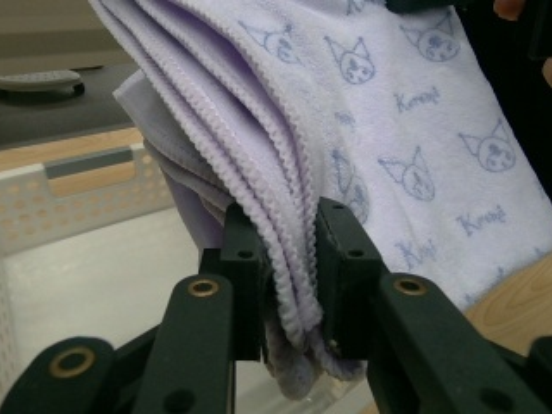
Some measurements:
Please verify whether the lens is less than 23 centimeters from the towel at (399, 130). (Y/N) Y
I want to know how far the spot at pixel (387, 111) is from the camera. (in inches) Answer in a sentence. Relative to the camera, the spot at pixel (387, 111) sits at a depth of 6.9 inches.
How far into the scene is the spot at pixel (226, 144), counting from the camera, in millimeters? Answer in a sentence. Measured from the camera, the spot at pixel (226, 144) is 87 millimeters away.
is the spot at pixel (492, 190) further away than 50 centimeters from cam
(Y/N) N
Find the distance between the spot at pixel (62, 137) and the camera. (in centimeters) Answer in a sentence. The distance from the camera to the spot at pixel (62, 137) is 147.4 centimeters.
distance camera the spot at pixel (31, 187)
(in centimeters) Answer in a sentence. The distance between the lens and the spot at pixel (31, 187) is 31.5 centimeters.
